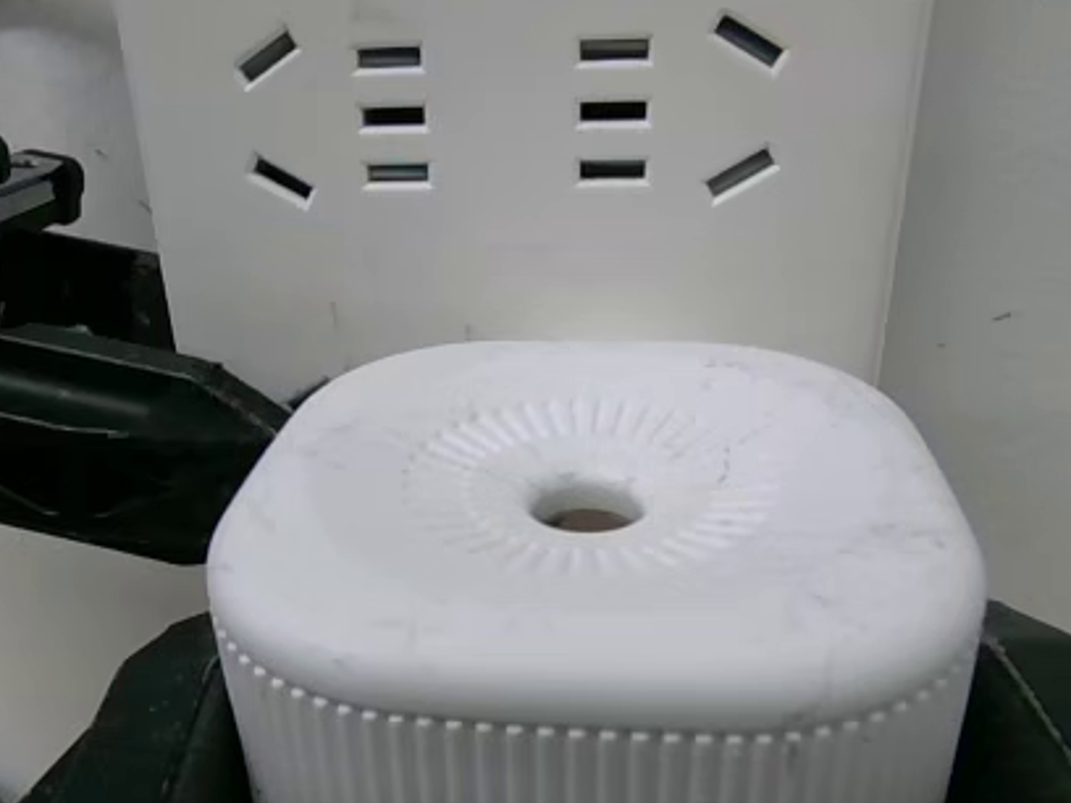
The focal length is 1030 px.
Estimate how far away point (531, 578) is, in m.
0.07
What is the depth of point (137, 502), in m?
0.13
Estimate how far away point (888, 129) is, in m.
0.10
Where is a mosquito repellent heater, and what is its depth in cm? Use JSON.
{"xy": [589, 670], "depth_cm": 6.2}
